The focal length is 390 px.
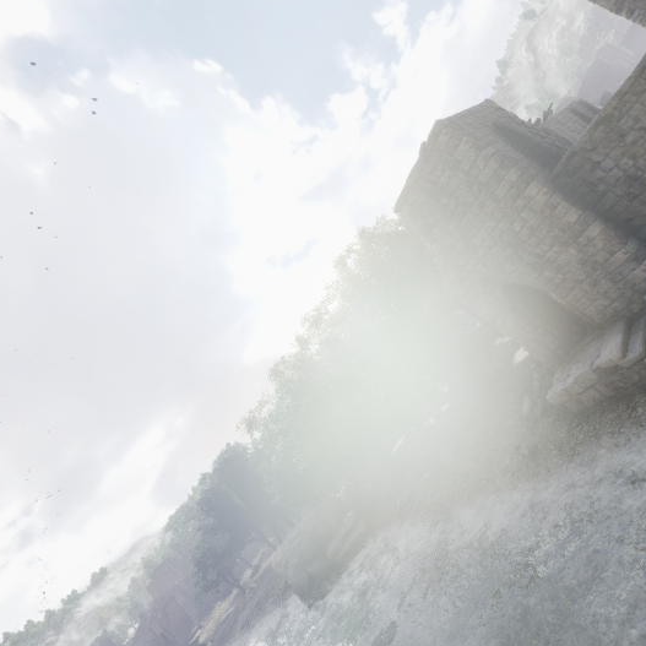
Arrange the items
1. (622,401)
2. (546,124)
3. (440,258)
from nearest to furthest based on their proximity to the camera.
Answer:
(622,401)
(440,258)
(546,124)

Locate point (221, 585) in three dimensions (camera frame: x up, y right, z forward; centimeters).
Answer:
(-4336, -1661, 6862)

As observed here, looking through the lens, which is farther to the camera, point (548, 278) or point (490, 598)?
point (548, 278)

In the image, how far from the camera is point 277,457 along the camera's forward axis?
124 ft

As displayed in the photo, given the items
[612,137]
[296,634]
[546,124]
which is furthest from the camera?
[296,634]

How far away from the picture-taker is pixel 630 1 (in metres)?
9.49

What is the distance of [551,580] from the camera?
458 inches

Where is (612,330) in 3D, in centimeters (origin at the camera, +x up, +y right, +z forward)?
(-23, 1058, 1380)

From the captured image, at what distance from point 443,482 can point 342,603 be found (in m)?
10.4

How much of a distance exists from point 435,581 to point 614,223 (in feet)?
52.0

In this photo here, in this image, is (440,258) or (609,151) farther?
(440,258)

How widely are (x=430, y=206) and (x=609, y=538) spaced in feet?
41.5

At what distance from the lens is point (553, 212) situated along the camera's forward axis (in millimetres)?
13422

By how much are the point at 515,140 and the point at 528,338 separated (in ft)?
28.2

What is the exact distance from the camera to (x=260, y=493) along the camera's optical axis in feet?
140

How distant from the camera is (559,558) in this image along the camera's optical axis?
38.7 feet

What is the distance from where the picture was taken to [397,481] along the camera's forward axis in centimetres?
2782

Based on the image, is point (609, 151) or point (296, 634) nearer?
point (609, 151)

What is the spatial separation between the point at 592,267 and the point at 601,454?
6383 mm

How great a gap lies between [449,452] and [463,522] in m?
4.88

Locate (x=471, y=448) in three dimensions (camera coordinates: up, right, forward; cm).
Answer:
(-648, 784, 2053)

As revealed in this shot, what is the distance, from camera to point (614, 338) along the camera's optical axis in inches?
518

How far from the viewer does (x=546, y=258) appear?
14409 millimetres
